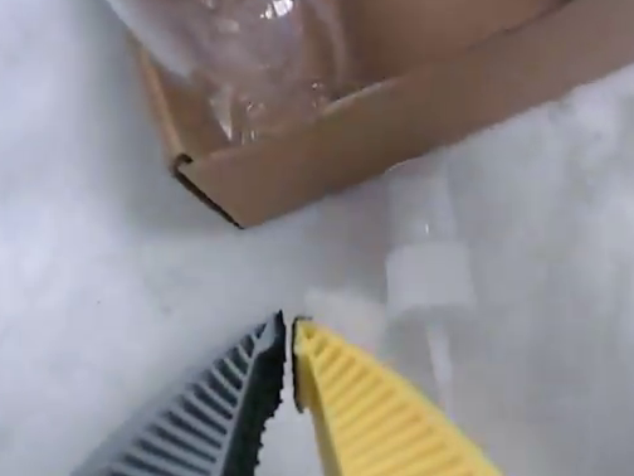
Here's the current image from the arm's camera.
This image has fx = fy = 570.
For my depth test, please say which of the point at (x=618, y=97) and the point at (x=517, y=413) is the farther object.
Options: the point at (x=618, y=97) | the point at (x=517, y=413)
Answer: the point at (x=618, y=97)
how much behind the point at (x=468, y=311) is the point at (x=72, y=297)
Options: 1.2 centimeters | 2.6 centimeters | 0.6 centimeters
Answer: 2.6 centimeters
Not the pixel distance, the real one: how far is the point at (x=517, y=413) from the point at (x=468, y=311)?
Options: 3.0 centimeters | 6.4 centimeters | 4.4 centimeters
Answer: 3.0 centimeters
